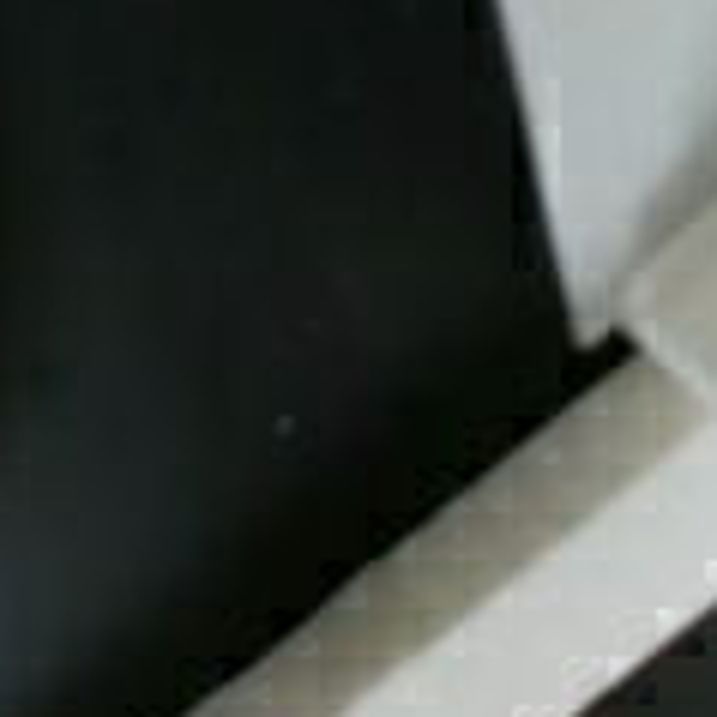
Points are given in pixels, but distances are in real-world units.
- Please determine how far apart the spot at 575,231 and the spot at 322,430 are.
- about 5.9 centimetres
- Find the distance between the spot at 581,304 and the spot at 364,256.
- about 4.9 centimetres
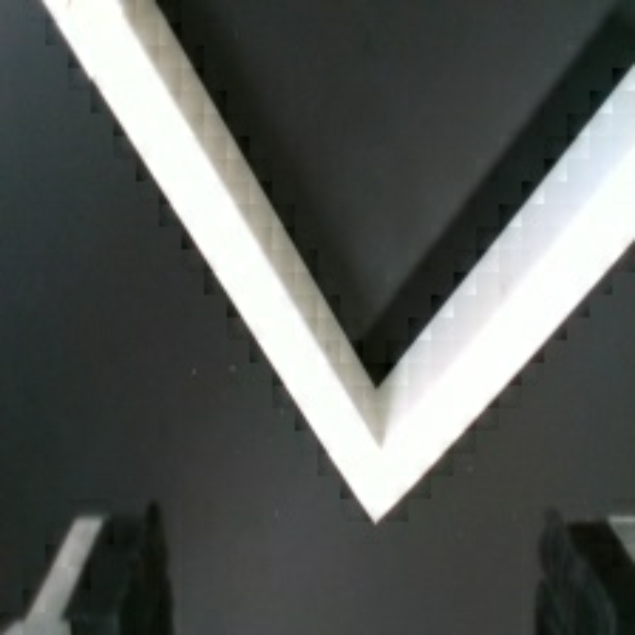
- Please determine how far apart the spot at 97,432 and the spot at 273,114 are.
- about 14.8 centimetres
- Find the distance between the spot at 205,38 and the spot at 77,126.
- about 6.7 centimetres
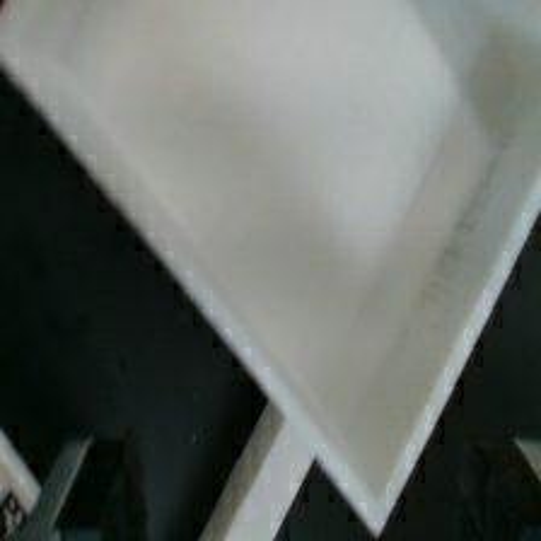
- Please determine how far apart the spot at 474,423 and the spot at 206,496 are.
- about 17.1 centimetres
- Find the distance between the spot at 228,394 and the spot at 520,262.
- about 18.8 centimetres
